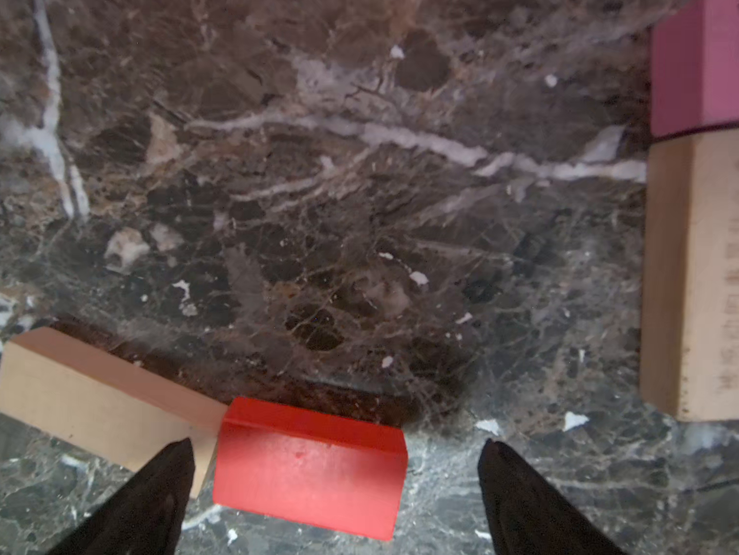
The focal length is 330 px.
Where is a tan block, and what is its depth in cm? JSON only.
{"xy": [720, 177], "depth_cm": 8.6}
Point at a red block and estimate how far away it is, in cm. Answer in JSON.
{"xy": [306, 466], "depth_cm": 10.4}
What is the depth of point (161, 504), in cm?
7.9
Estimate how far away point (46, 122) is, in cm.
11.0
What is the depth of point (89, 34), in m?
0.105
